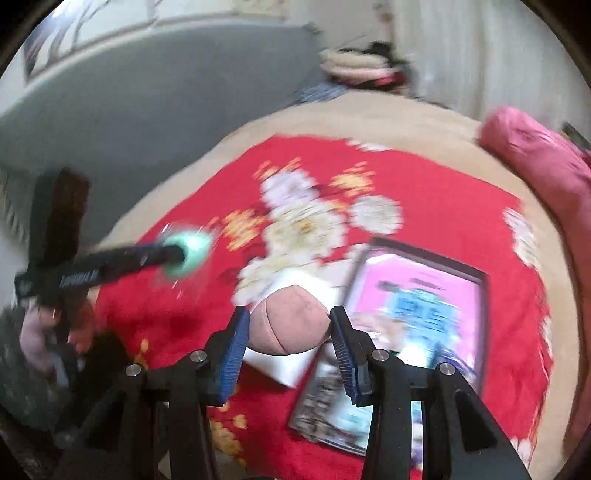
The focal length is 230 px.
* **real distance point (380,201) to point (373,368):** 457 millimeters
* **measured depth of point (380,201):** 468 millimeters
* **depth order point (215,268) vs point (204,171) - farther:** Point (204,171)
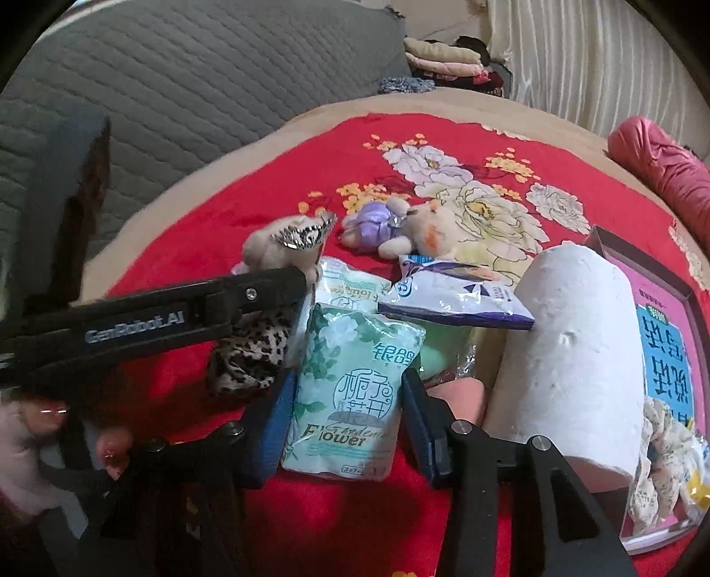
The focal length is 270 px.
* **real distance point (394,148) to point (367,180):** 142 millimeters
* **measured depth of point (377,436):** 107 millimeters
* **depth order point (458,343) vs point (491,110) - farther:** Point (491,110)
